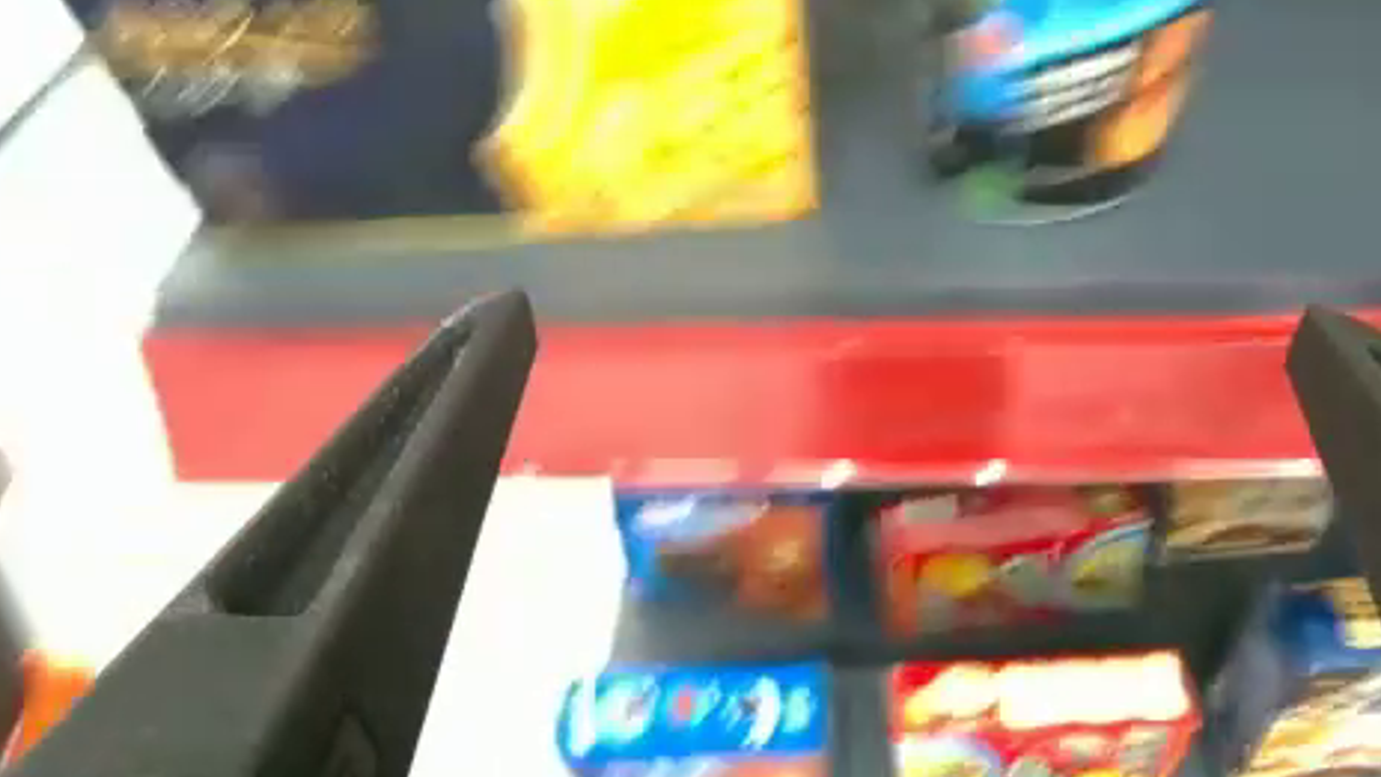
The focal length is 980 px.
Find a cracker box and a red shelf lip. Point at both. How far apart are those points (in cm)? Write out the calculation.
Cracker box: pixel (1034, 727), depth ≈ 46.1 cm
Red shelf lip: pixel (805, 403), depth ≈ 23.2 cm
Difference across the image ≈ 18.8 cm
Depth difference = 46.1 - 23.2 = 22.9 cm
Total distance = √(difference across the image² + depth difference²) = √(18.8² + 22.9²) = 29.6 cm
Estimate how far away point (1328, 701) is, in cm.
42.6
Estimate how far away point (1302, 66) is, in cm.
27.4
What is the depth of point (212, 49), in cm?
20.9
